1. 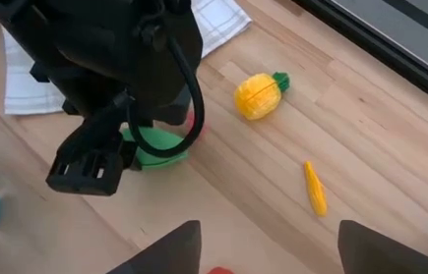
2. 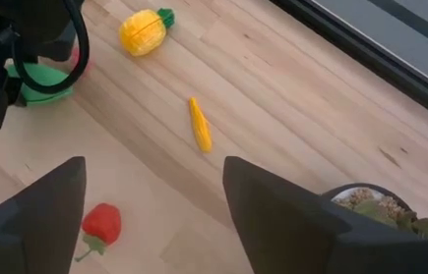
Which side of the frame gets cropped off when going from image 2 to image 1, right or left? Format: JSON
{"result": "right"}

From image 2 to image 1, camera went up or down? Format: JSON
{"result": "up"}

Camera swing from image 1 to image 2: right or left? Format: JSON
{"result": "right"}

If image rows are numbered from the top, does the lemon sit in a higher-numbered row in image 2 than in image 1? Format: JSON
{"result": "no"}

